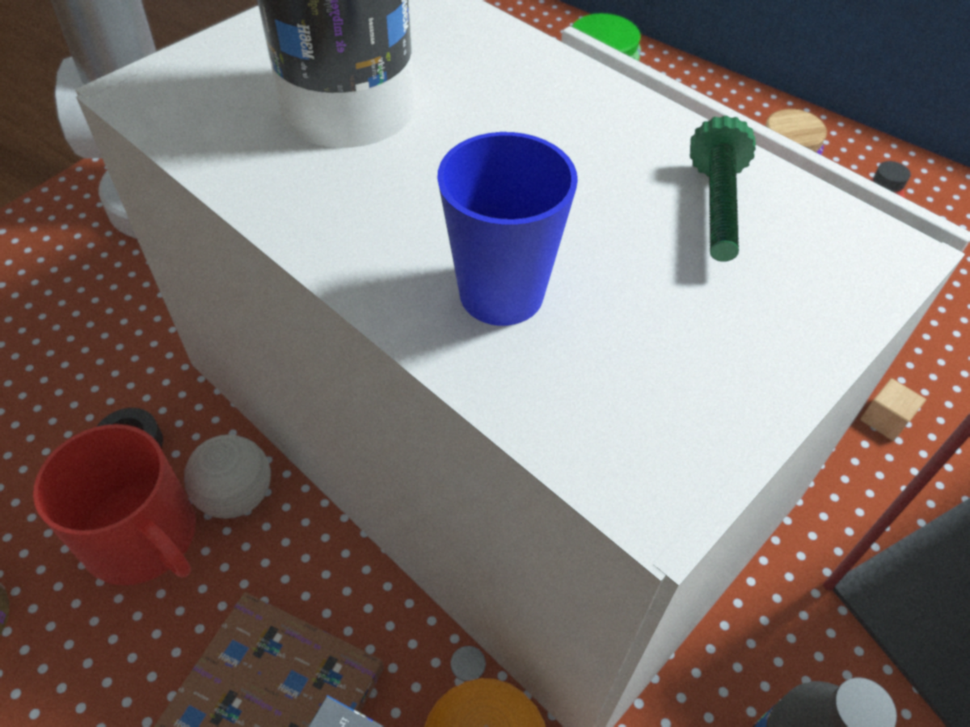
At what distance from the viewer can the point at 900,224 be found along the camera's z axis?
0.489 meters

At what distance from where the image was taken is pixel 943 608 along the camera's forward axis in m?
0.644

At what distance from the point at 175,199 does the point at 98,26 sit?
307mm

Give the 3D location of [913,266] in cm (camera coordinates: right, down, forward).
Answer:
(24.1, -5.5, 46.8)

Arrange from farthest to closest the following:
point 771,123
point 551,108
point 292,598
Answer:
point 771,123 > point 292,598 > point 551,108

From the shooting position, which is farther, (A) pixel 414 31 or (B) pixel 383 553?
(B) pixel 383 553

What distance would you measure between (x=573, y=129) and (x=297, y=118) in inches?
6.91

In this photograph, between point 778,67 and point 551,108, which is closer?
point 551,108

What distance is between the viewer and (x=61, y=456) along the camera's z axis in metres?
0.626

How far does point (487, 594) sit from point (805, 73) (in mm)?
809

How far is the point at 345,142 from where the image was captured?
52.0cm

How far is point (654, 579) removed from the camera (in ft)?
1.170

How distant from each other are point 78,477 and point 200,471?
0.100 metres

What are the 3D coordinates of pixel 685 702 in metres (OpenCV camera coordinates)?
(0.146, 0.247, 0.605)

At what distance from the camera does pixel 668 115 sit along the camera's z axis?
1.800 feet

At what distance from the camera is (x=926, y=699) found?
605 mm

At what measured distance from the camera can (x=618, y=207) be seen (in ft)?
1.620
